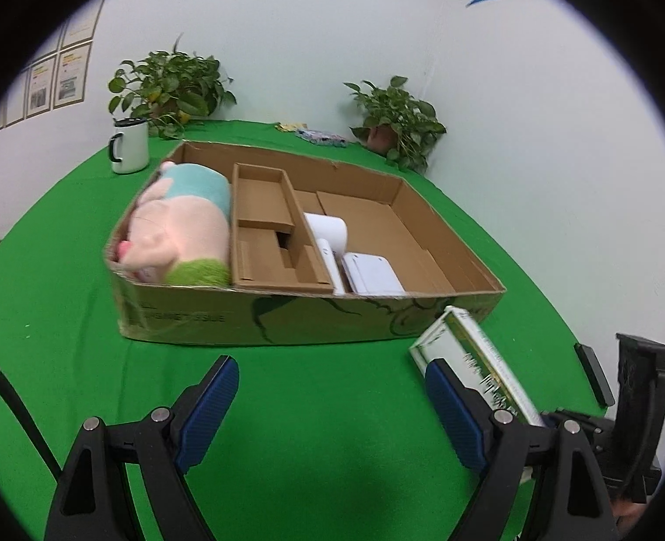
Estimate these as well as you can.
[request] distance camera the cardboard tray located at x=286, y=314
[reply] The cardboard tray located at x=286, y=314 has a depth from the camera of 7.8 inches.
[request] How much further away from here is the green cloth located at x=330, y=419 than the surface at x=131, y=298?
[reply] How much farther the green cloth located at x=330, y=419 is than the surface at x=131, y=298 from the camera: 1.4 inches.
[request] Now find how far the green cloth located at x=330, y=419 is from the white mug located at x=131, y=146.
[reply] As the crow flies, the white mug located at x=131, y=146 to the green cloth located at x=330, y=419 is 22.1 inches.
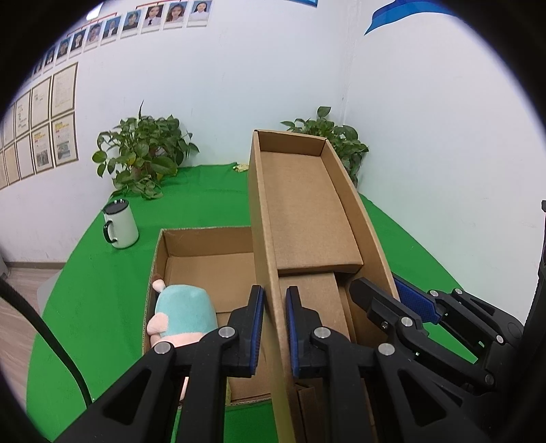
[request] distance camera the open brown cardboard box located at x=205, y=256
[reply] The open brown cardboard box located at x=205, y=256 has a depth from the camera of 17.9 inches.
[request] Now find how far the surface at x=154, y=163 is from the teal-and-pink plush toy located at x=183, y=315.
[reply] As the crow flies, the teal-and-pink plush toy located at x=183, y=315 to the surface at x=154, y=163 is 27.5 inches.
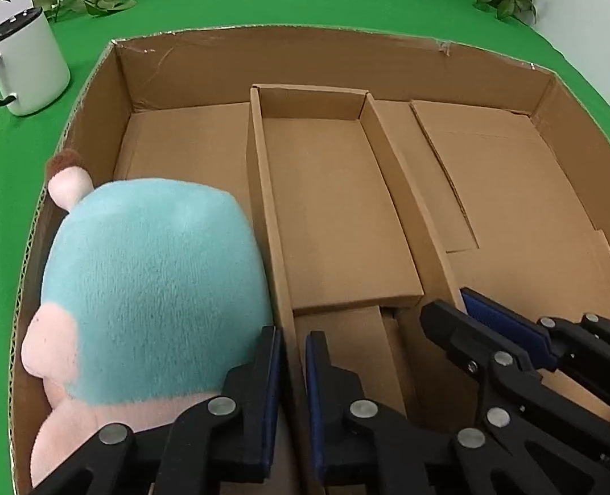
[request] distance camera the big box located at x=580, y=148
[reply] The big box located at x=580, y=148 has a depth from the camera of 10.3 inches.
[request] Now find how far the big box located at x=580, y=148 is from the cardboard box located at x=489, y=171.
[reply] As the crow flies, the cardboard box located at x=489, y=171 to the big box located at x=580, y=148 is 4.8 inches.
